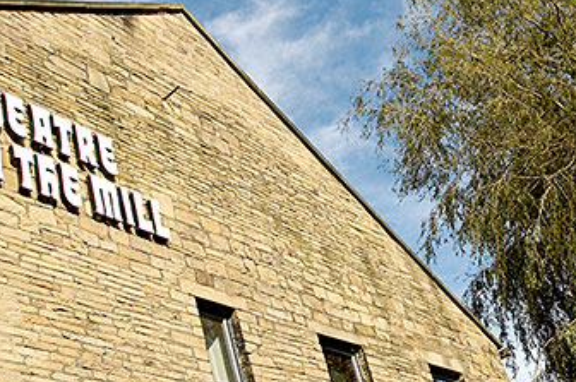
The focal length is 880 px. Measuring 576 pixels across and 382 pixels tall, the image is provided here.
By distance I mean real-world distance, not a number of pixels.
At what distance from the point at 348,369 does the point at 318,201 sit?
7.58ft

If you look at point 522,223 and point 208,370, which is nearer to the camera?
point 208,370

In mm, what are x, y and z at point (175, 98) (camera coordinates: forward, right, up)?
(9930, -1189, 1013)

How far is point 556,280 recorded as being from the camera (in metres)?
10.7

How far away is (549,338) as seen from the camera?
10544mm

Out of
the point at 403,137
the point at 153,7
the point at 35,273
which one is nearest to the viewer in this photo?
the point at 35,273

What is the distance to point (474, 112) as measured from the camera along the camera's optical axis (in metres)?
12.1

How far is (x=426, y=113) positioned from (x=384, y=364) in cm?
395

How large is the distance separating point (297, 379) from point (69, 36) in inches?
158

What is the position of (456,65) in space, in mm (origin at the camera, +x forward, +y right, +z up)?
(11878, 2311, 1718)

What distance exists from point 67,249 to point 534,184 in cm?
587

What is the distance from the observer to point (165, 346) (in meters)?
7.60

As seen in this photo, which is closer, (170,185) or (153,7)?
(170,185)

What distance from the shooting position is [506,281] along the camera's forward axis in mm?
11070

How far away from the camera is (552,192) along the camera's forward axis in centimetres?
1043

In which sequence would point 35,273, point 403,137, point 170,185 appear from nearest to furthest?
point 35,273
point 170,185
point 403,137

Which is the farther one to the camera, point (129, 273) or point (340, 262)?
point (340, 262)

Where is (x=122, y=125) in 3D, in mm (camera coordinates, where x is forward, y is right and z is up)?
(8861, -1553, 632)

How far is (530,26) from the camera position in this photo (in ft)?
38.6

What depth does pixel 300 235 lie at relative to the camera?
1044 centimetres

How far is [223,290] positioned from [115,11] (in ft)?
11.4

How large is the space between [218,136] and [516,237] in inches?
155

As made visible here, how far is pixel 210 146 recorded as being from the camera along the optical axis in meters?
9.96
